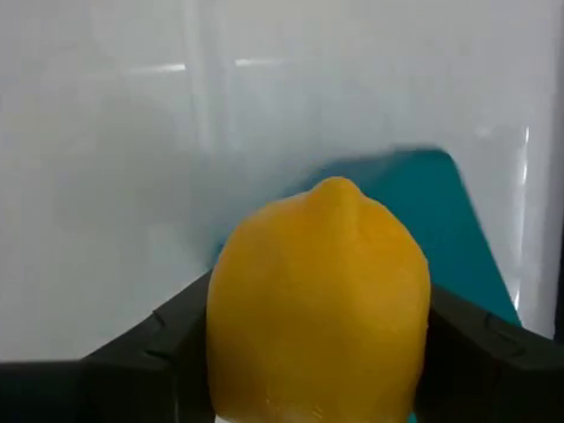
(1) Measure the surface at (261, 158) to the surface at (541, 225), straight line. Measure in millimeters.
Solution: 222 mm
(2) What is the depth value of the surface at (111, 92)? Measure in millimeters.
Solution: 171 mm
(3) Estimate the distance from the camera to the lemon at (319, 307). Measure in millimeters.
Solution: 68 mm
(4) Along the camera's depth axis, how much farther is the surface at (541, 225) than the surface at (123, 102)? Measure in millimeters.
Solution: 112 mm
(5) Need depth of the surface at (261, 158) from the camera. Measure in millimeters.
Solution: 202 mm
